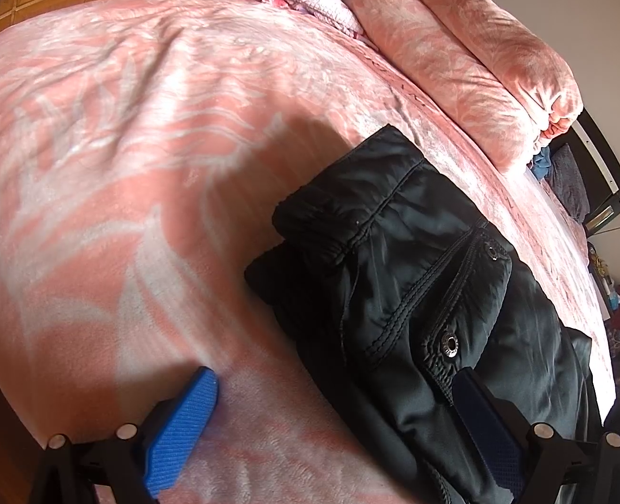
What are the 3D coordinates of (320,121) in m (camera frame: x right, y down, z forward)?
(0.007, -0.111, 0.231)

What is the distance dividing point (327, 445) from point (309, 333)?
4.6cm

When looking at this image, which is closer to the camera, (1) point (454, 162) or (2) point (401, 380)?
(2) point (401, 380)

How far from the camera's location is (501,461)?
0.173 ft

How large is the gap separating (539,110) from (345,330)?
763 mm

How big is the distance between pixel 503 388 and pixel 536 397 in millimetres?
40

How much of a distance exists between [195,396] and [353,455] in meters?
0.066

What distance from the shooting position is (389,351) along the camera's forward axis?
101 mm

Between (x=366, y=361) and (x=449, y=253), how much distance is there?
0.283ft

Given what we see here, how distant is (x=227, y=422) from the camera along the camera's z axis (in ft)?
0.284

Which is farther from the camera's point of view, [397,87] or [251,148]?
[397,87]

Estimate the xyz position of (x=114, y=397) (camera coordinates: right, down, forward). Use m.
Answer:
(-0.068, 0.046, 0.074)

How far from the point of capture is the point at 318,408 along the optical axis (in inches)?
4.08

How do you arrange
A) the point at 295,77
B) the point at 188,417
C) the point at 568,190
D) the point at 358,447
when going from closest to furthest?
1. the point at 188,417
2. the point at 358,447
3. the point at 295,77
4. the point at 568,190

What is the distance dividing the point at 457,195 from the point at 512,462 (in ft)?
0.565

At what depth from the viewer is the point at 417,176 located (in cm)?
17.0

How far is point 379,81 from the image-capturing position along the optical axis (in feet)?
1.393

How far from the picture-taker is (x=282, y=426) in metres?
0.093

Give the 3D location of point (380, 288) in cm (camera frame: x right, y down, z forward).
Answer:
(2.7, 1.4, 10.9)

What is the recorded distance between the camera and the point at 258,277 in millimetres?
122

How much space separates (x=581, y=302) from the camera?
485mm

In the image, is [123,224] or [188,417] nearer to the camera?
[188,417]

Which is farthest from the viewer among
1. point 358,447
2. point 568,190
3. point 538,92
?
point 568,190
